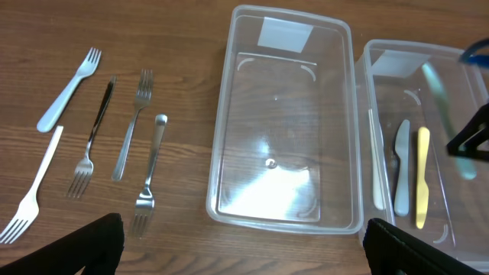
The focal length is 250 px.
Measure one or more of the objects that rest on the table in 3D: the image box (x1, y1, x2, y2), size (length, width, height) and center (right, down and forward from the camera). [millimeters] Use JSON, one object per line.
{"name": "clear plastic bin", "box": [206, 5, 363, 234], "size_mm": [316, 222, 97], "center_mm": [74, -27, 375]}

